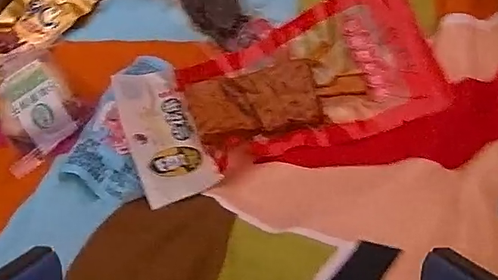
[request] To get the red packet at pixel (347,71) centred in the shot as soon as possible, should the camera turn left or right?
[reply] right
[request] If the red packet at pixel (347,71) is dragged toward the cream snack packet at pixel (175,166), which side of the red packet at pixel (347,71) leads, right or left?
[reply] left
